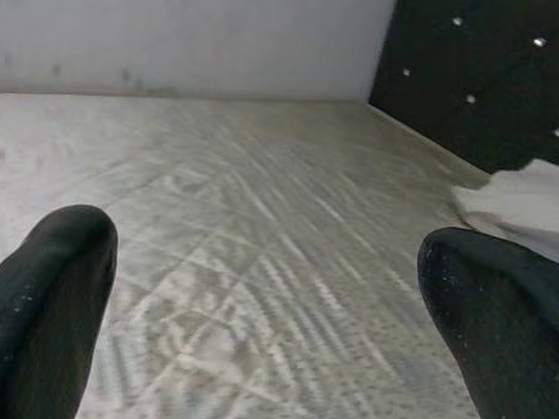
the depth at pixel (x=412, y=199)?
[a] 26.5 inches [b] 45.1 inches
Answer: b
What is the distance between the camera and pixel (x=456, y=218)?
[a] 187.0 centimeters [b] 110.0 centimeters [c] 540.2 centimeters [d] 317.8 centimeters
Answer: b
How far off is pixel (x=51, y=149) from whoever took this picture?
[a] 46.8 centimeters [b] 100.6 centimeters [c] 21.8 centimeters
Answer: b
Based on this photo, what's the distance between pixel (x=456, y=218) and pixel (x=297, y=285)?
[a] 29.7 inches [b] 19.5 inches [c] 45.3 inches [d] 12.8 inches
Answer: b
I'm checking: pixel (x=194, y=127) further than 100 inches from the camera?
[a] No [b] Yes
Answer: a
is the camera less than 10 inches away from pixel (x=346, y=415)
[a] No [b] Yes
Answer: a
